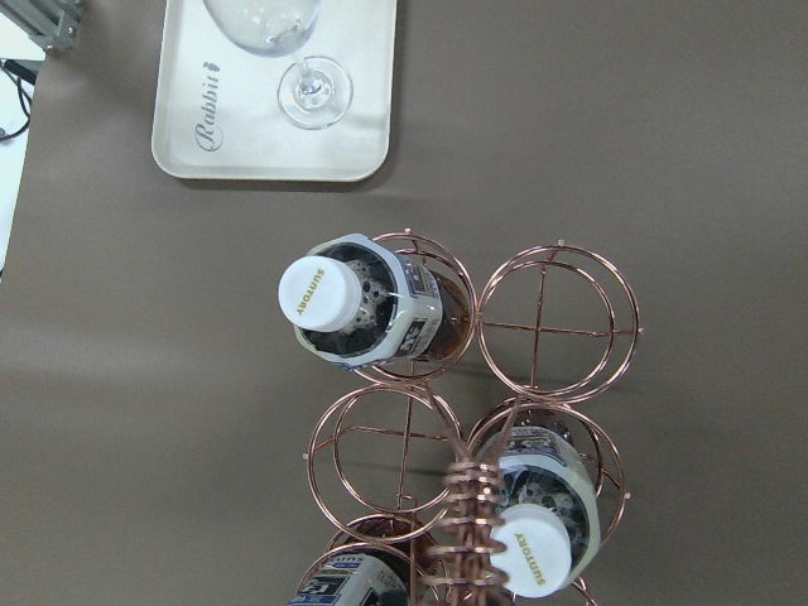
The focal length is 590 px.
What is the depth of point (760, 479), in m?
0.466
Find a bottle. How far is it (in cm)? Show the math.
Location: (402, 302)
Endpoints: (344, 367), (398, 256)
Span in the image = √((398 - 344)² + (367 - 256)²) = 123 px
True span ≈ 6.5 cm
Distance = focal length × true span / span in the image = 590 × 6.5 / 123 = 31.2 cm
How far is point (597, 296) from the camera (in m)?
0.497
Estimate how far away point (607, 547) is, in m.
0.471
